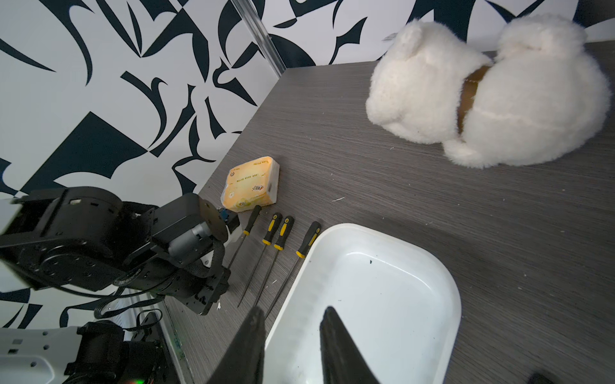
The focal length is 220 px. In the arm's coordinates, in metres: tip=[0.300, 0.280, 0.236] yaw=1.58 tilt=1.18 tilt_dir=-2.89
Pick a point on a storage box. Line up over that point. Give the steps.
Storage box: pixel (383, 299)
Spot straight below the gripper: (396, 348)
Error right in the image ≈ -0.004 m
Error up in the image ≈ 0.049 m
Image right, in the arm's axes = (cos(yaw), sin(yaw)) = (cos(1.58), sin(1.58)) = (-0.009, 1.000)
Image up, in the arm's axes = (-sin(yaw), cos(yaw)) = (-1.000, -0.009)
Move = error right × image right + error up × image up = -0.004 × (-0.009, 1.000) + 0.049 × (-1.000, -0.009) = (-0.049, -0.004) m
Goal = tip + move = (0.300, 0.280) + (-0.049, -0.004) = (0.251, 0.276) m
Length of the move = √((-0.049)² + (-0.004)²) = 0.049 m
Lined up already (within 0.02 m)? 0.049 ≥ 0.02, so no
